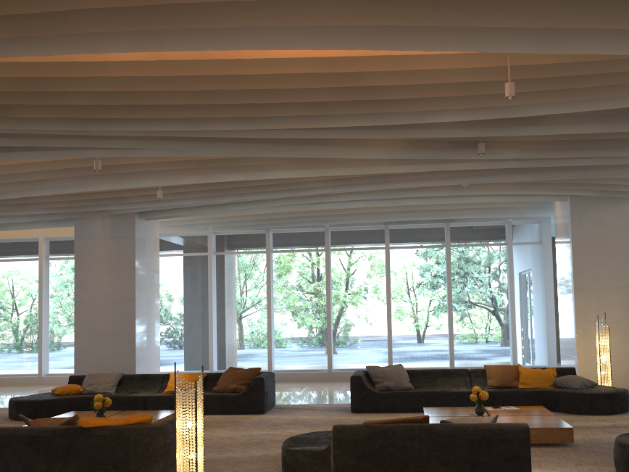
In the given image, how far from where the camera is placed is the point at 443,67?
6.12m

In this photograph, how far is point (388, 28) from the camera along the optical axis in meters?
4.87

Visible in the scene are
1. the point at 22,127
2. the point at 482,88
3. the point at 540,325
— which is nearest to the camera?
the point at 482,88

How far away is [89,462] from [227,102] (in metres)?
3.62

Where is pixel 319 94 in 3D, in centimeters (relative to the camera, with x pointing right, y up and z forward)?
(5, 141, 653)

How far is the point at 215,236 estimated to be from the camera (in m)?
15.4

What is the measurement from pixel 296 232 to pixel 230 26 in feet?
34.7

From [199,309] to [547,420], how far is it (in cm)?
965

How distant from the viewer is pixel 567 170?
9.44 meters

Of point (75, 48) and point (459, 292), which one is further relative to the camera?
point (459, 292)

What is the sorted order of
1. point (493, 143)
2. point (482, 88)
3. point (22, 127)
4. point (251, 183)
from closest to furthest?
point (482, 88) < point (22, 127) < point (493, 143) < point (251, 183)

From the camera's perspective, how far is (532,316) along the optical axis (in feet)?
46.4

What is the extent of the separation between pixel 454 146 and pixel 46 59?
15.4 feet

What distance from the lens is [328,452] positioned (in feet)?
18.2

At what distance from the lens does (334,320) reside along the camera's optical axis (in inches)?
582

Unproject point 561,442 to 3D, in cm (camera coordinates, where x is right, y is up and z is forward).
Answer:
(272, -227, 683)

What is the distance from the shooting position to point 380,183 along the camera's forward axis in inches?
401

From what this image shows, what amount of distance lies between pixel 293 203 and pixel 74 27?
7023 millimetres

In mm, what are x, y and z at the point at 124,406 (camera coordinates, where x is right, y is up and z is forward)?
(-2980, -2674, 10120)

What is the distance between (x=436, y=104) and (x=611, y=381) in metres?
7.44

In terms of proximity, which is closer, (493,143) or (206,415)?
(493,143)

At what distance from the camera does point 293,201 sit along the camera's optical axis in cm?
1160

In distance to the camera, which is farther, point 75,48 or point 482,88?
point 482,88
